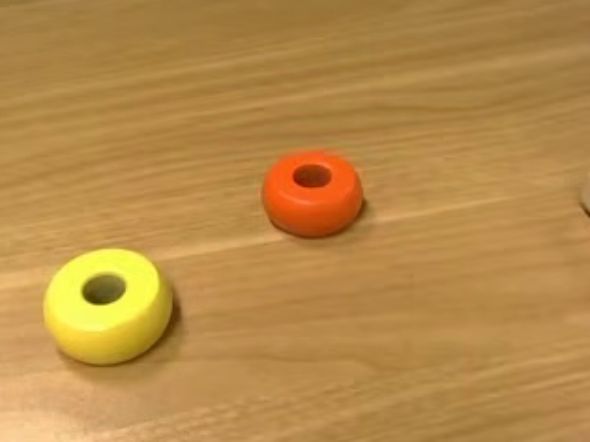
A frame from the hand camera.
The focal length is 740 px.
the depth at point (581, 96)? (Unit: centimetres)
Depth: 40.4 centimetres.
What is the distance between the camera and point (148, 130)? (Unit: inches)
It's about 15.1 inches away.
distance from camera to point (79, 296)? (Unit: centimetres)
The depth is 26.5 centimetres.
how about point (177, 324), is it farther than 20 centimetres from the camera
Yes
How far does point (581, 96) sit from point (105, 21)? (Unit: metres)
Close to 0.295 metres.
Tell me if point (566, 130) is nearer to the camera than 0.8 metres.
Yes
